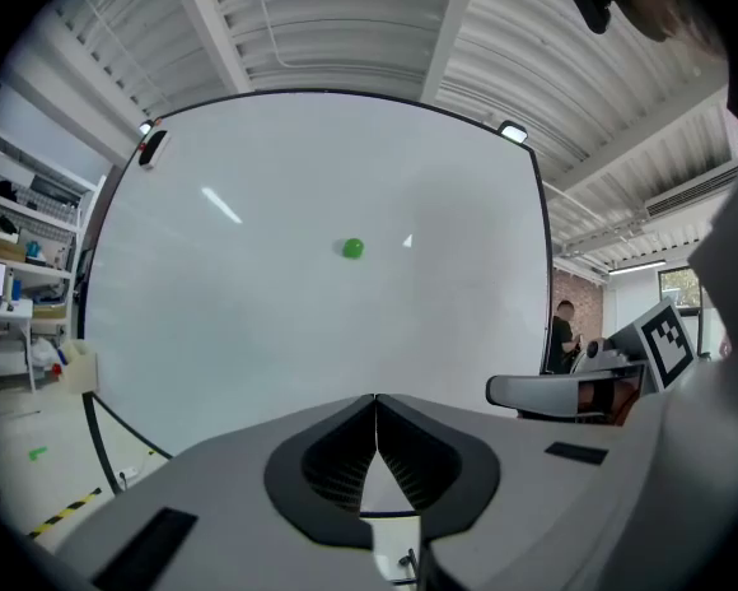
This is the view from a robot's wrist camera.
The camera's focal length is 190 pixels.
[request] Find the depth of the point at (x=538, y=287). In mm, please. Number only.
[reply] 317
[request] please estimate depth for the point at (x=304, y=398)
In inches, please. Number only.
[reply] 10.5
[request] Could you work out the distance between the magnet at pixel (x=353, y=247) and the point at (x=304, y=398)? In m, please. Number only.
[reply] 0.242
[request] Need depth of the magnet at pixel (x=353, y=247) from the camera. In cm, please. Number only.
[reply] 29.1
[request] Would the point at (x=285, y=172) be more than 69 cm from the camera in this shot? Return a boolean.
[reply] False
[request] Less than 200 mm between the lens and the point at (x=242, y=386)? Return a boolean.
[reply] False
